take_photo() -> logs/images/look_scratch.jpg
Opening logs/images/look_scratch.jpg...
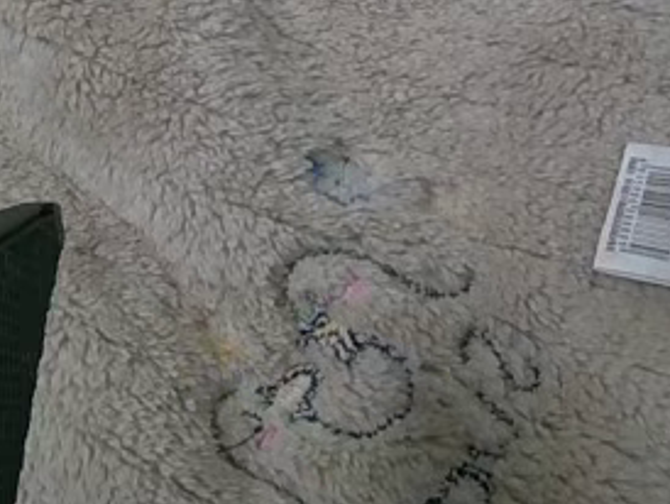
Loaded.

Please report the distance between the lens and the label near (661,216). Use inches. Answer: 6.0 in
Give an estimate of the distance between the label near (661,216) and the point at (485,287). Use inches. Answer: 1.2 in
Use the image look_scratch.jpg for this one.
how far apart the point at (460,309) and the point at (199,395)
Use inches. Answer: 1.6 in
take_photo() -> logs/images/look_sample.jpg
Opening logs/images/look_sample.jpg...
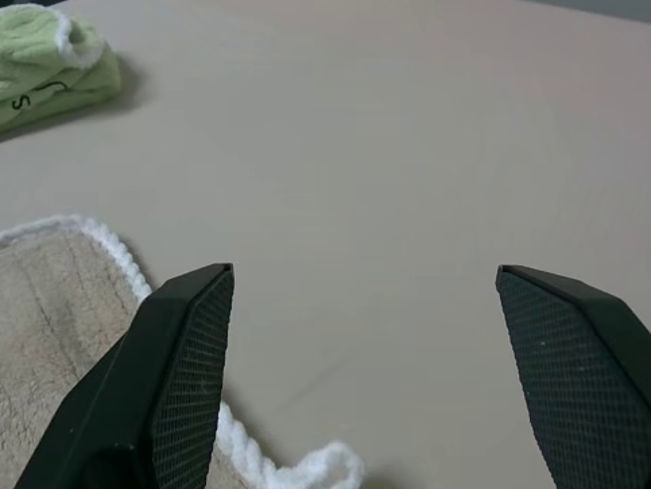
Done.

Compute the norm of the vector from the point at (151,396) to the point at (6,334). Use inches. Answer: 8.1 in
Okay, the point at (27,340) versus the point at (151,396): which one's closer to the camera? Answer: the point at (151,396)
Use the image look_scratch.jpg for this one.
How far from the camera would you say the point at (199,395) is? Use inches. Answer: 5.8 in
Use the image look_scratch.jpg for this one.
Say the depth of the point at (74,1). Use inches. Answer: 6.6 in
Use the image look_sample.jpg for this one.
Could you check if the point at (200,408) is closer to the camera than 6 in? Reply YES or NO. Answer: YES
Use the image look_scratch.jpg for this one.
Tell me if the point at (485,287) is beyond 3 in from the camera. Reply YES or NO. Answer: YES
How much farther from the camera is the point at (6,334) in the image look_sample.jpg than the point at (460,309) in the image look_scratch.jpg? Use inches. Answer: 3.1 in
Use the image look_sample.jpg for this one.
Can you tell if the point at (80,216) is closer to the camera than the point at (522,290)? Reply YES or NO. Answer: NO
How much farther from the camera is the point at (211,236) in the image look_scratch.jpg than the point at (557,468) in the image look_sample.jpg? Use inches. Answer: 2.9 in
